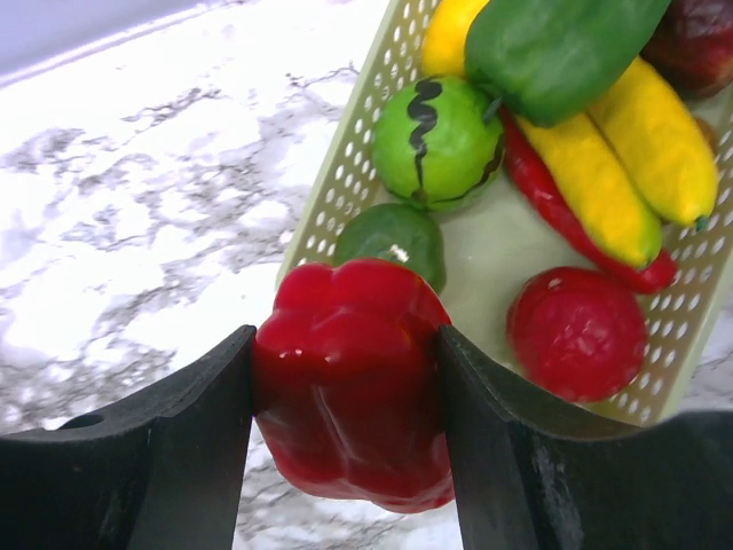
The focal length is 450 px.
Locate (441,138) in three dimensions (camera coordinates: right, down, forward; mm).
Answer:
(38, -74, 240)

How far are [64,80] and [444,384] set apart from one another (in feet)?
1.572

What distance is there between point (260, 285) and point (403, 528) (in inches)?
8.10

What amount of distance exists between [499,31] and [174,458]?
0.213m

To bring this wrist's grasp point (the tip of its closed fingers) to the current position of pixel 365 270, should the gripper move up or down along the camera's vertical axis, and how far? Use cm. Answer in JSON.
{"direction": "up", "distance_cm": 2.2}

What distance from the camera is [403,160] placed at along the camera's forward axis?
0.812ft

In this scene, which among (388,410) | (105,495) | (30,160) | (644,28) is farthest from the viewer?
(30,160)

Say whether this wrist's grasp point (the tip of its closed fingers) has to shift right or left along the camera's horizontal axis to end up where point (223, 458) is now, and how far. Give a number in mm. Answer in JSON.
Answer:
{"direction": "left", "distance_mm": 29}

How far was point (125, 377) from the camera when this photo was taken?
1.247 ft

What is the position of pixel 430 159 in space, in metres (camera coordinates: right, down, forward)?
(0.033, -0.063, 0.242)

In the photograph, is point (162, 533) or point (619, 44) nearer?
point (162, 533)

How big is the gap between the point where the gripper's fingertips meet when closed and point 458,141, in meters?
0.141

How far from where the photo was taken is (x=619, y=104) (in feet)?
0.762

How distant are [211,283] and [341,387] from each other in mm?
277

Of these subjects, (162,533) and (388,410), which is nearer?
(162,533)

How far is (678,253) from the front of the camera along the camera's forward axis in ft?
0.827

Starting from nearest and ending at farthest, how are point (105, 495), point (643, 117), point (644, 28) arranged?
point (105, 495)
point (644, 28)
point (643, 117)

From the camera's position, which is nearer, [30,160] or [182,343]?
[182,343]

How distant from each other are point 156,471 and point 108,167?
0.406 m

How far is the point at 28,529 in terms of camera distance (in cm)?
5.1

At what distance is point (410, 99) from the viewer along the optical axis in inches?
9.84

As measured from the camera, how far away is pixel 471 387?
10.0cm

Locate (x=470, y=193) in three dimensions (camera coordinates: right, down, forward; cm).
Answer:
(5.8, -4.9, 26.0)

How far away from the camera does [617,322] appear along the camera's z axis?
222 mm

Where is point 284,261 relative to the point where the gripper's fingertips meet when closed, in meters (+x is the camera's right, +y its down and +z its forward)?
(-0.042, -0.029, 0.108)

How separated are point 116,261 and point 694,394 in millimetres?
447

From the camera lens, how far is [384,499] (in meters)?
0.134
